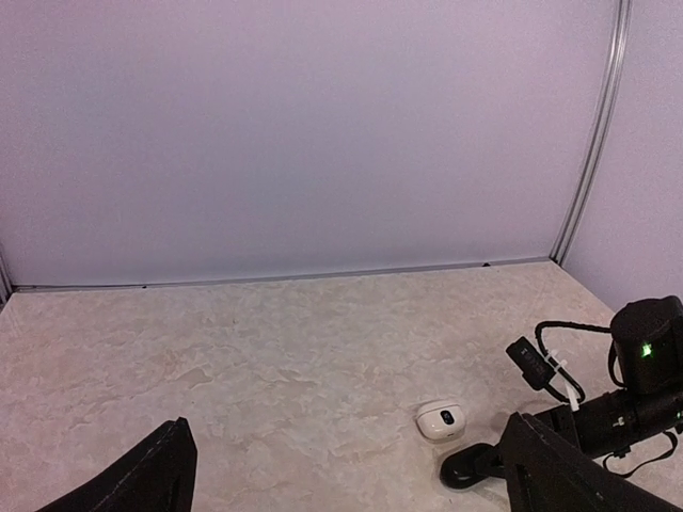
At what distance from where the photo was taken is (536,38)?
559mm

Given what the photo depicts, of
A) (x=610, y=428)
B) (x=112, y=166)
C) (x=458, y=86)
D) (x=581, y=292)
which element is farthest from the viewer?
(x=581, y=292)

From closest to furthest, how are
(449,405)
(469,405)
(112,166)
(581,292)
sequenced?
(449,405)
(469,405)
(112,166)
(581,292)

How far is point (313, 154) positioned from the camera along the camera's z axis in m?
0.56

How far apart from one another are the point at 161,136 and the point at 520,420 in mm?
534

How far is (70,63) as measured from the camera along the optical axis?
0.37 metres

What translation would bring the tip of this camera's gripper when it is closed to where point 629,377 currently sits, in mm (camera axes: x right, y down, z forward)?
(223, 44, 131)

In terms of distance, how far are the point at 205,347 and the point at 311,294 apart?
0.621 feet

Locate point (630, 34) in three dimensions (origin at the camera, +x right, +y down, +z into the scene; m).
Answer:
(0.646, -0.499, 0.567)

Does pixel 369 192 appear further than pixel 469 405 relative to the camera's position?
Yes

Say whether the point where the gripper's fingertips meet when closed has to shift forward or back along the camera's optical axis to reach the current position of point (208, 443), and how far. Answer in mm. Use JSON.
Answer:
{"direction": "forward", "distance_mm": 236}

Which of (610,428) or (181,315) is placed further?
(181,315)

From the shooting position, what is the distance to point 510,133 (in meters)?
0.65

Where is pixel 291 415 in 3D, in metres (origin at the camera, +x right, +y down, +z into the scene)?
(-0.055, 0.171, 0.379)

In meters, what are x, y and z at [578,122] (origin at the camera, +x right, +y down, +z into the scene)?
(0.522, -0.297, 0.684)

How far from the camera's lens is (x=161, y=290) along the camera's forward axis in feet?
1.74

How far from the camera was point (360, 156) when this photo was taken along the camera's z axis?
58.3 cm

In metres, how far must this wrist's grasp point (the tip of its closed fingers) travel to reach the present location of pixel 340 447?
0.29

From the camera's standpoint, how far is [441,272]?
69.1 centimetres

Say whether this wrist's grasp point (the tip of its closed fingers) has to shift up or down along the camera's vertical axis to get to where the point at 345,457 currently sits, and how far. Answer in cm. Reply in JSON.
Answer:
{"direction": "down", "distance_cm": 15.0}

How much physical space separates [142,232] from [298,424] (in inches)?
14.80

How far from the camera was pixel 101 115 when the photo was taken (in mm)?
426

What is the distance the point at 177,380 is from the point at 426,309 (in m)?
0.38

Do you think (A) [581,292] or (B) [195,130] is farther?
(A) [581,292]

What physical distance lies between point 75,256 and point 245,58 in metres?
0.41

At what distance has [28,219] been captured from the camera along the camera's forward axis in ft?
1.47

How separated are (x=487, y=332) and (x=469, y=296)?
0.10 meters
